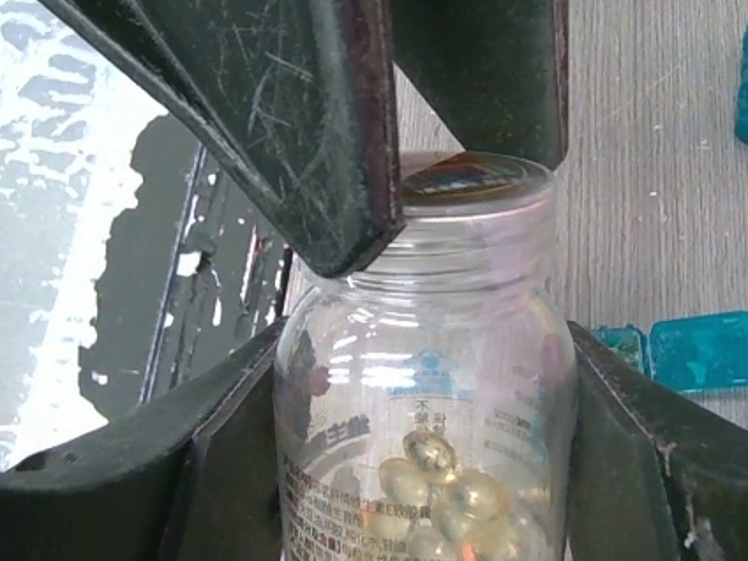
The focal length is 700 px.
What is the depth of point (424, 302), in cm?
9.6
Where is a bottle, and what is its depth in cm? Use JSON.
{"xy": [424, 392], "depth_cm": 9.6}
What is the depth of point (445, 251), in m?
0.09
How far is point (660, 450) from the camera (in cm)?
7.7
